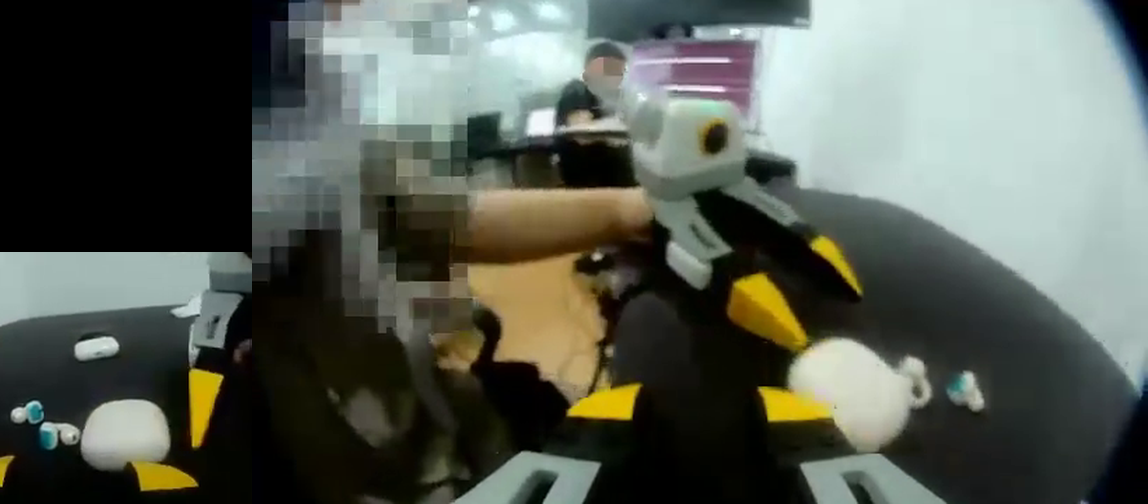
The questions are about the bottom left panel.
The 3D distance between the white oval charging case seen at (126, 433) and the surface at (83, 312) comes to 75 cm.
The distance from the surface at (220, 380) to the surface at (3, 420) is 17 cm.
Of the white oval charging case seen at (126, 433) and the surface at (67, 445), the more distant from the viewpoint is the surface at (67, 445).
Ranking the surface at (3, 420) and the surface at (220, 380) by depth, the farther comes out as the surface at (3, 420).
